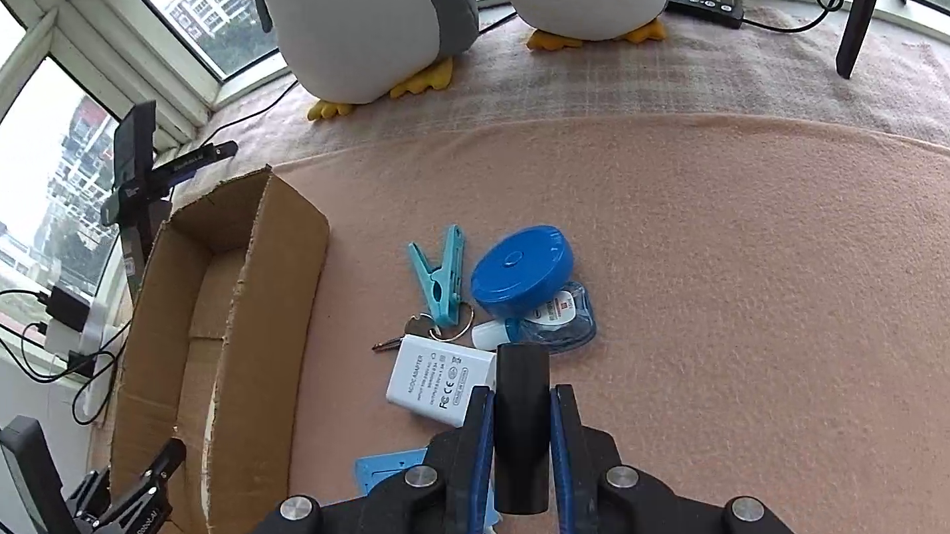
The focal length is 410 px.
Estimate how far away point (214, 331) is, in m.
0.250
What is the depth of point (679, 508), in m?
0.067
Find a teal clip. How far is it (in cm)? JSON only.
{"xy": [440, 272], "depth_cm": 20.1}
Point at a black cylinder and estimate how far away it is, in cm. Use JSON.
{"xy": [521, 428], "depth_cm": 11.3}
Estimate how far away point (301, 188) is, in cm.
28.7
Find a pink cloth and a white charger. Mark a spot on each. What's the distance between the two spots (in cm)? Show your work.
Pink cloth: at (784, 295), depth ≈ 16.1 cm
White charger: at (436, 376), depth ≈ 17.0 cm
Gap across the image ≈ 16.1 cm
Depth gap = 17.0 − 16.1 = 0.9 cm
Straight-line distance = √(gap across the image² + depth gap²) = √(16.1² + 0.9²) = 16.1 cm
